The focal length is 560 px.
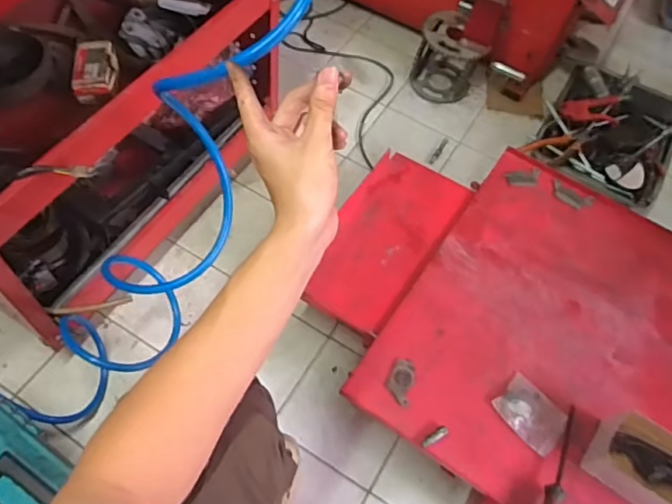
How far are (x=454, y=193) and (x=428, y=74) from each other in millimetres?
531

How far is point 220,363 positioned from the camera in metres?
0.413

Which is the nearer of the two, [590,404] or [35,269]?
[590,404]

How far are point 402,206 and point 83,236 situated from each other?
57.2 cm

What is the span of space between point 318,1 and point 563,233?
975 millimetres

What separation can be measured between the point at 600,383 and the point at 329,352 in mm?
450

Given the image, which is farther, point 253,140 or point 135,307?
point 135,307

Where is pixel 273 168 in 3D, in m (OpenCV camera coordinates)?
(-0.049, -0.065, 0.429)

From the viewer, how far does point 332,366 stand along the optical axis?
1020mm

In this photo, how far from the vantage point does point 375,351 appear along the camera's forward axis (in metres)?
0.853

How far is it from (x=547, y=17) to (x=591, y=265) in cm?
61.1

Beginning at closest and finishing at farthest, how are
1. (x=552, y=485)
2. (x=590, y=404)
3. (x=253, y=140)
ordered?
(x=253, y=140)
(x=552, y=485)
(x=590, y=404)

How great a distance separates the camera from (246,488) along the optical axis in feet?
1.488

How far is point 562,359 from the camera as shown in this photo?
2.878 feet

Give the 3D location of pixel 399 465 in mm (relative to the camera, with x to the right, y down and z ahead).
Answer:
(105, 357, 930)

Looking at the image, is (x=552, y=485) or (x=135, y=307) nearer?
(x=552, y=485)

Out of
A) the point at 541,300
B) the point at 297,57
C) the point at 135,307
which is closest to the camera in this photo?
the point at 541,300

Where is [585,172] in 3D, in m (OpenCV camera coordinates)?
(0.553, -0.177, 1.265)

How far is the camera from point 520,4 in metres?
1.268

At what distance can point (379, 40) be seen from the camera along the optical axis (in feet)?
4.861

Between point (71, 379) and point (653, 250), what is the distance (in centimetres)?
103.1

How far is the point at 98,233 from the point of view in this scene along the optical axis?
38.51 inches

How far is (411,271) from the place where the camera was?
3.057 feet
